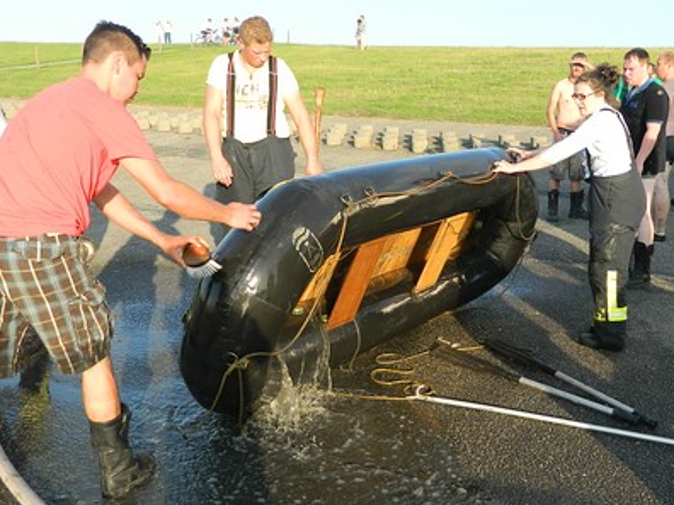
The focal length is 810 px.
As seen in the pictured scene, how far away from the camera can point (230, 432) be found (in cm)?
423

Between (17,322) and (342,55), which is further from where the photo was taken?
(342,55)

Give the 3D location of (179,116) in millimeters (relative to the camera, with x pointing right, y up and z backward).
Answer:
(-3801, 3300, -20226)

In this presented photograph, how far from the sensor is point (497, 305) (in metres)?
6.37

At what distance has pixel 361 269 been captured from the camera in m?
4.73

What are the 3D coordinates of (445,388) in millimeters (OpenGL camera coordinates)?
(644, -811, -4778)

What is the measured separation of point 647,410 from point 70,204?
319 centimetres

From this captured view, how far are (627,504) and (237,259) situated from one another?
2112 millimetres

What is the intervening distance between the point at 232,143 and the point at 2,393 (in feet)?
7.18

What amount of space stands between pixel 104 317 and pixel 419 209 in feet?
6.35

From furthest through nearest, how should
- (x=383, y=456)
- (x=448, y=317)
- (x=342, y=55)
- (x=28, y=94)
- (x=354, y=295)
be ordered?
(x=342, y=55) > (x=28, y=94) > (x=448, y=317) > (x=354, y=295) > (x=383, y=456)

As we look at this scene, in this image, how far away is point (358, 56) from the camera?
41.4m

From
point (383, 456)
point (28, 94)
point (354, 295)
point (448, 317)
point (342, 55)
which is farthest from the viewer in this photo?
point (342, 55)

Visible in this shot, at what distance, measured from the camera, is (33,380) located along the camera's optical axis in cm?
491

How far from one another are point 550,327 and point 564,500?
8.13ft

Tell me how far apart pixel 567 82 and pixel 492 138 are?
24.5 ft

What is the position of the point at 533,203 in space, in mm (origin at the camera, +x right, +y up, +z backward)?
(1446, 363, -5898)

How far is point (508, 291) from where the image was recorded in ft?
22.0

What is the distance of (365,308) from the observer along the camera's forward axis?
493cm

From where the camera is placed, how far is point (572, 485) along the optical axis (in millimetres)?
3632

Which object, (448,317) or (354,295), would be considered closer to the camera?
(354,295)

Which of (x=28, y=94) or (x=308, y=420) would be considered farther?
(x=28, y=94)

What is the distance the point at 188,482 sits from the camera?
12.3 ft
